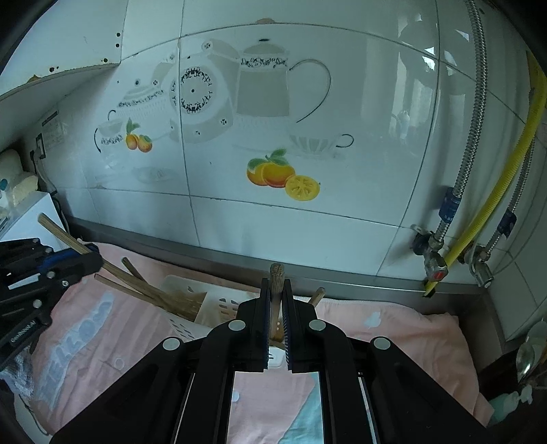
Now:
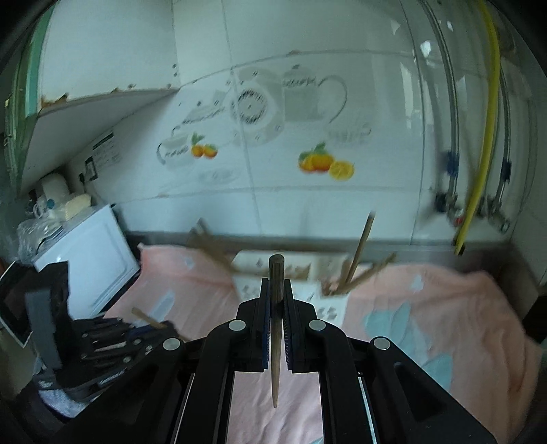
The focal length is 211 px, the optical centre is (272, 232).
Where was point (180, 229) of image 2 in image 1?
[118, 226]
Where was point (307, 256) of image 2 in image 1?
[243, 293]
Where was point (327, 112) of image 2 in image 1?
[295, 109]
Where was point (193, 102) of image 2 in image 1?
[131, 80]
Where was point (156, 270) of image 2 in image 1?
hidden
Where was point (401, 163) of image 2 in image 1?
[384, 191]
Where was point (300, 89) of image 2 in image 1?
[263, 72]
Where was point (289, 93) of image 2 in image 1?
[247, 77]
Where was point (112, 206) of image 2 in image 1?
[54, 193]
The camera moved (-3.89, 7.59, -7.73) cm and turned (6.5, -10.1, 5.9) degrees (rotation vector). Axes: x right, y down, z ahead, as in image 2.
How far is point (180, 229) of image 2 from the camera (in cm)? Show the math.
Same point in image 1: (118, 226)
Lens distortion: too large to triangulate
Depth by eye ≈ 54.1 cm
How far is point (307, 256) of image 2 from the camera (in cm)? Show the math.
Same point in image 1: (243, 293)
Lens distortion: small
With the camera's turn undone = (243, 293) rotated by (-6.5, 10.1, -5.9) degrees = (288, 320)
Shift in y = 320 - 256 = 64 px
Pixels from centre = 320 - 232 = 88 px
Depth = (focal length × move down - pixels from centre × move ahead) / shift = (211 × 7.59 - 88 × (-7.73)) / 64 = (1601.49 - (-680.24)) / 64 = 2281.73 / 64 = 35.7 cm
